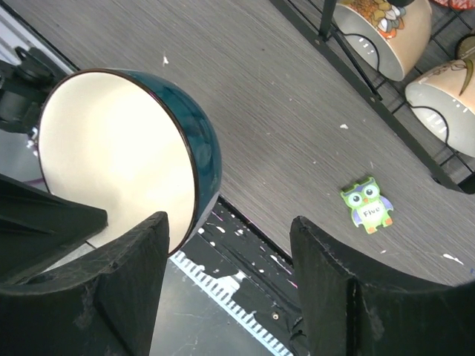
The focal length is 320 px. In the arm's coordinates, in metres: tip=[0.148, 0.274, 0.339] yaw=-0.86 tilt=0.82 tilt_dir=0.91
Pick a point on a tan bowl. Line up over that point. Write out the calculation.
Tan bowl: pixel (467, 93)
Going straight down, the gripper lands at: (279, 177)
Error right in the image ≈ 0.185 m
Error up in the image ≈ 0.090 m
Image right, in the arm's axes = (cos(yaw), sin(yaw)) = (cos(-0.86), sin(-0.86)) = (0.652, -0.758)
Image up, in the arm's axes = (-sin(yaw), cos(yaw)) = (0.758, 0.652)
Move = error right × image right + error up × image up = 0.185 × (0.652, -0.758) + 0.090 × (0.758, 0.652) = (0.189, -0.082) m
Goal = tip + move = (0.148, 0.274) + (0.189, -0.082) = (0.337, 0.192) m
Distance to move = √(0.189² + (-0.082)²) = 0.206 m
Already lined up (within 0.02 m)? 0.206 ≥ 0.02, so no
